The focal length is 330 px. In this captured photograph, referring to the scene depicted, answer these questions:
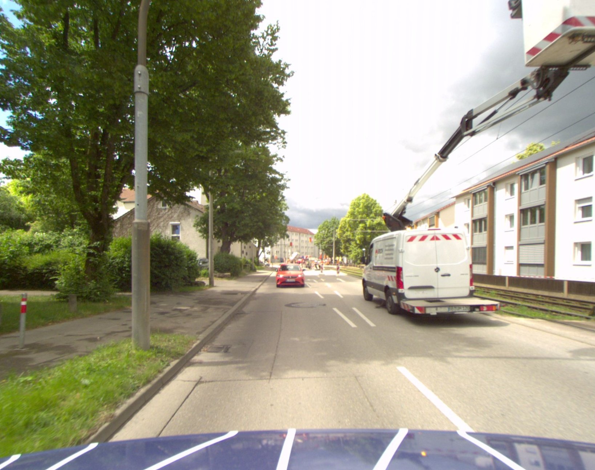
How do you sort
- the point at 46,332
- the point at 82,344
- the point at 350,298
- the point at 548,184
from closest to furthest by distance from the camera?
the point at 82,344 → the point at 46,332 → the point at 350,298 → the point at 548,184

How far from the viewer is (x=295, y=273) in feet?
66.6

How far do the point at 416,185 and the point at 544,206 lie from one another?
19077 mm

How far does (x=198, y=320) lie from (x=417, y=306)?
5550 mm

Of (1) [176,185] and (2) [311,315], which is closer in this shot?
(2) [311,315]

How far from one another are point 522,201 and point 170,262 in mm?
25113

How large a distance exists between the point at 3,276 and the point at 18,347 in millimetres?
11978

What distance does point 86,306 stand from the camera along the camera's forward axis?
9280 millimetres

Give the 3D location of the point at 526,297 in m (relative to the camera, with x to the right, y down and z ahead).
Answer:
(10.36, 2.86, 14.92)

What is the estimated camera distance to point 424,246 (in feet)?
27.2

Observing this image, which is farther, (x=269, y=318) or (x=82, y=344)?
(x=269, y=318)

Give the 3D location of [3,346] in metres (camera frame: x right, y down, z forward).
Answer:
(-5.33, 2.02, 5.71)

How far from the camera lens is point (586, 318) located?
390 inches

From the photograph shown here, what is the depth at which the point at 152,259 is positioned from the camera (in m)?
14.4

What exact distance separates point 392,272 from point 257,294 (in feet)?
30.5

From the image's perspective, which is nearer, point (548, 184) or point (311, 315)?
point (311, 315)

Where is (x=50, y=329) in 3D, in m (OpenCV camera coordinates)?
(-5.42, 2.08, 6.99)

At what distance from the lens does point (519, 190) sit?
1042 inches

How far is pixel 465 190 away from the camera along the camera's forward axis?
3649 cm

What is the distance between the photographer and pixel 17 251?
48.3 ft

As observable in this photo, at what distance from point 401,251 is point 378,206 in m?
72.8

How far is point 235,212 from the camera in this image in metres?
29.0

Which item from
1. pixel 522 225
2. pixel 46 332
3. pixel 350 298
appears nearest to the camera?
pixel 46 332
